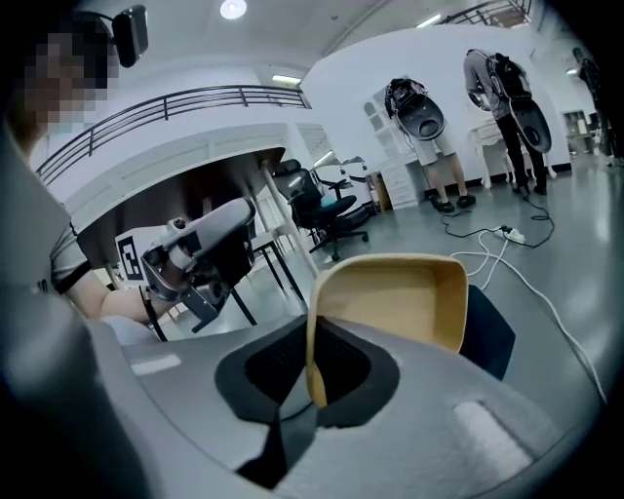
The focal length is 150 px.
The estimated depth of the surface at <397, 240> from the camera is 42.0 in.
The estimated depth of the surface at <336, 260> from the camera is 48.0 in.
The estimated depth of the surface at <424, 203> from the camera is 66.0 in.
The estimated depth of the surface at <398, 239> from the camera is 42.4 in.
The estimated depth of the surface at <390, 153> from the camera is 77.2 in.
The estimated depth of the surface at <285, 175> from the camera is 59.1 in.
